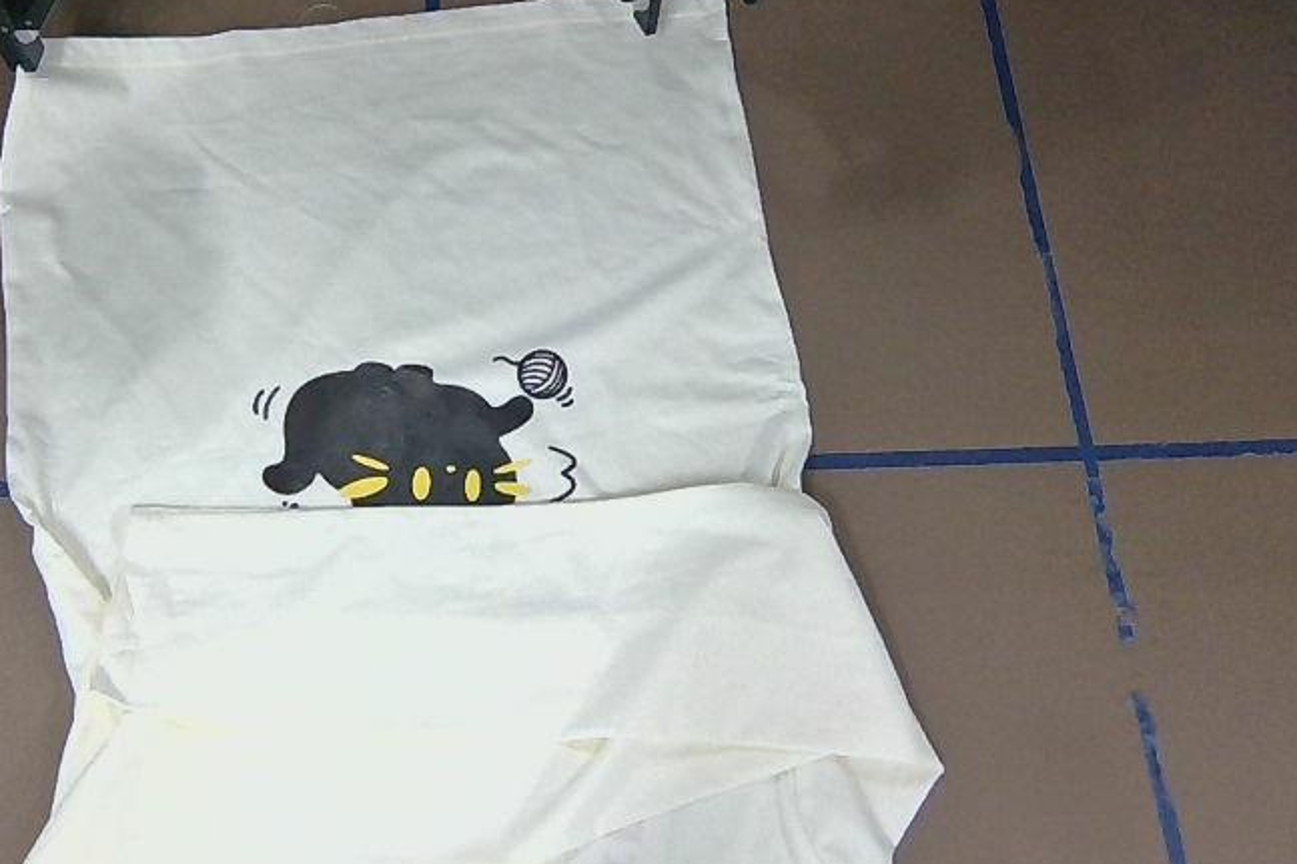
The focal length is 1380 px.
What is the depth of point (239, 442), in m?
0.831
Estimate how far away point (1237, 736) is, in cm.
78.9
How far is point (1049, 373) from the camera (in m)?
0.882
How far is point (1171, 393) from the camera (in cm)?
88.0
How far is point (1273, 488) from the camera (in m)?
0.852
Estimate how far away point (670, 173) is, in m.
0.924
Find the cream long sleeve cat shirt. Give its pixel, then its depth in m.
(454, 598), 0.798 m
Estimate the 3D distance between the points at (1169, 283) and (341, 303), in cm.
54.4
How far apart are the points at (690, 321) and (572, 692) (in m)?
0.244
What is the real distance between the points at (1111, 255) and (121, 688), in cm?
67.5
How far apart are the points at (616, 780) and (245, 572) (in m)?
0.240
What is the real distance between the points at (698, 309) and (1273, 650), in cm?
39.2
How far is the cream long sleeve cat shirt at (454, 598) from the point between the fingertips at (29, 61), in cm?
42.6
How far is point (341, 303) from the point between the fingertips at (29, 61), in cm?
24.8
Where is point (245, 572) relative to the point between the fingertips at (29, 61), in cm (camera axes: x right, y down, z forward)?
15.0, 30.7, -6.9
